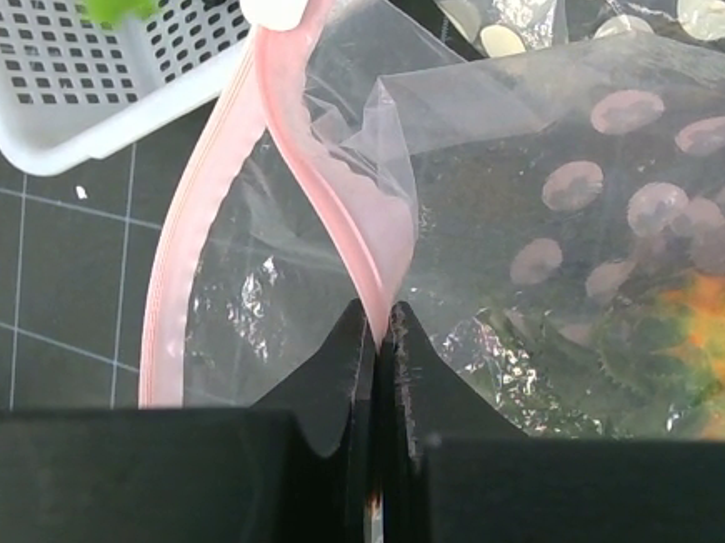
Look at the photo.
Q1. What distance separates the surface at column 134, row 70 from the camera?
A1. Around 43.1 cm

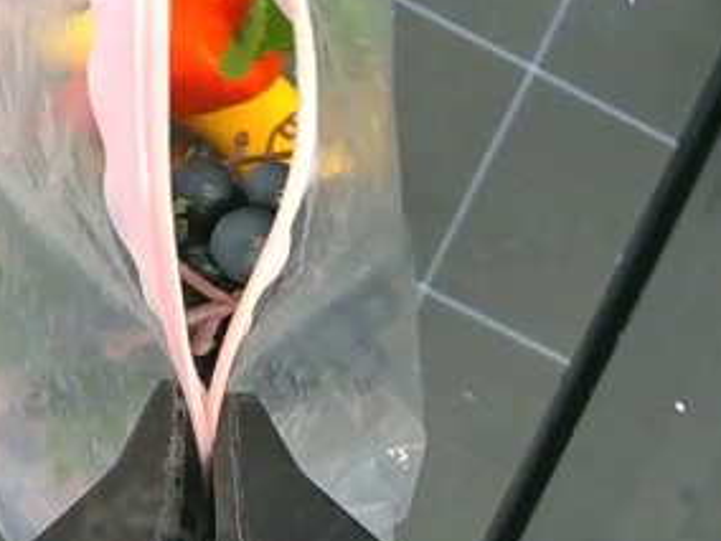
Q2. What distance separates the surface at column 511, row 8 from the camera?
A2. Around 43.4 cm

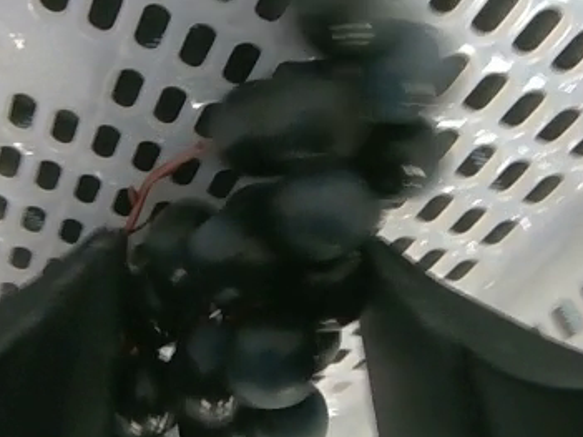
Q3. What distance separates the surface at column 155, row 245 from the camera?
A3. Around 13.3 cm

